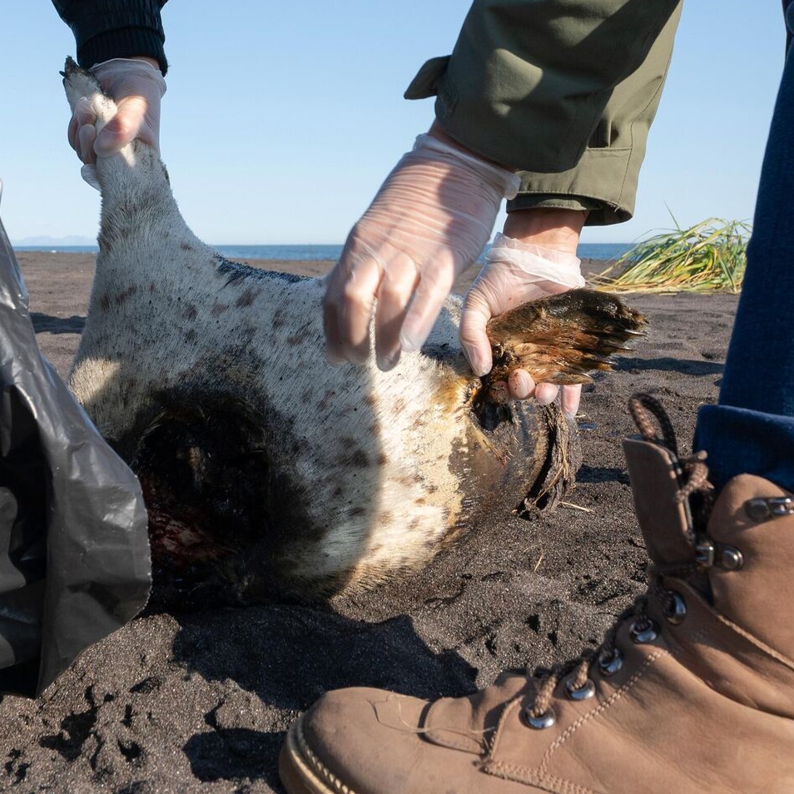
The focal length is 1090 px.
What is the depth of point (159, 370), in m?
0.820
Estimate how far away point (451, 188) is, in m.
0.617
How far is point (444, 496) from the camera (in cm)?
79.1
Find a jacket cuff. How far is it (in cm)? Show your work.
Pixel: (118, 28)
Edge pixels: (68, 23), (164, 33)
Size in pixels = sqrt((164 - 68)^2 + (33 - 23)^2) = 97 px
True size: about 9.5 cm
Distance from the camera = focal length * true size / size in pixels = 1090 * 9.5 / 97 = 106.8 cm
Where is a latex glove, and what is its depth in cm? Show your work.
Pixel: (410, 250)
Edge pixels: (335, 363), (473, 155)
Size in pixels = sqrt((473 - 335)^2 + (363 - 155)^2) = 250 px
True size: about 14.2 cm
Distance from the camera = focal length * true size / size in pixels = 1090 * 14.2 / 250 = 61.9 cm
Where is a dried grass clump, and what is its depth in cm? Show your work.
Pixel: (682, 260)
Edge pixels: (594, 281), (747, 244)
Size in pixels = sqrt((747 - 594)^2 + (281 - 244)^2) = 157 px
True size: about 48.3 cm
Distance from the camera = focal length * true size / size in pixels = 1090 * 48.3 / 157 = 335.3 cm
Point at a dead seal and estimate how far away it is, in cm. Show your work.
Pixel: (300, 417)
Edge pixels: (84, 335), (559, 493)
Size in pixels = sqrt((559 - 84)^2 + (493 - 335)^2) = 501 px
True size: about 36.2 cm
Distance from the camera = focal length * true size / size in pixels = 1090 * 36.2 / 501 = 78.8 cm
